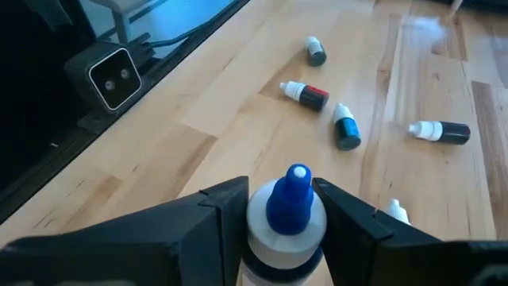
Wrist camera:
Give the distance from the end effector fingertips to the blue-tipped cap. Use mm. Answer in JSON.
=> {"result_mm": 34}
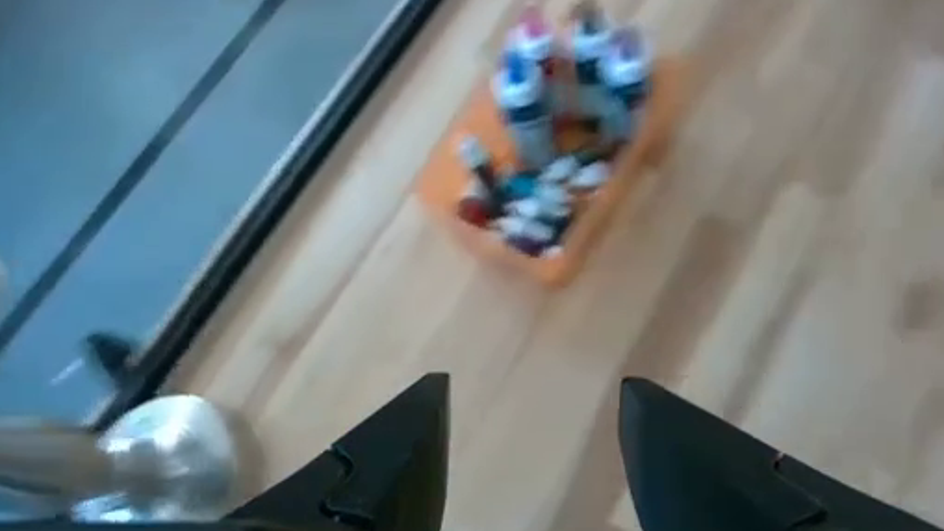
Give the distance from the end effector fingertips to the orange tray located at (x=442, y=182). Use mm. Answer in JSON.
=> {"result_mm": 373}
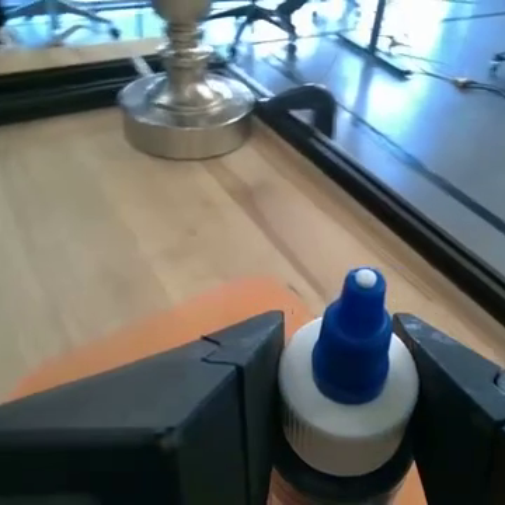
Give the distance from the end effector fingertips to the blue-tipped cap. Use mm. Answer in JSON.
=> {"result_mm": 33}
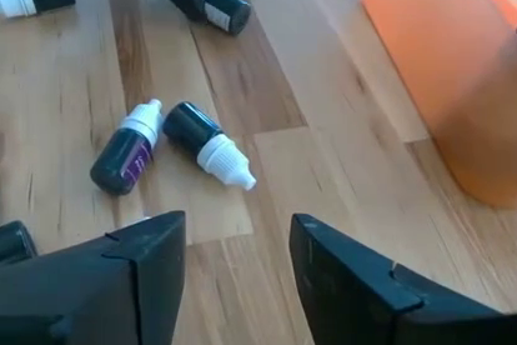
Give the distance from the end effector fingertips to the dark food coloring bottle located at (x=126, y=156). Use mm. Answer in JSON.
=> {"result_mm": 74}
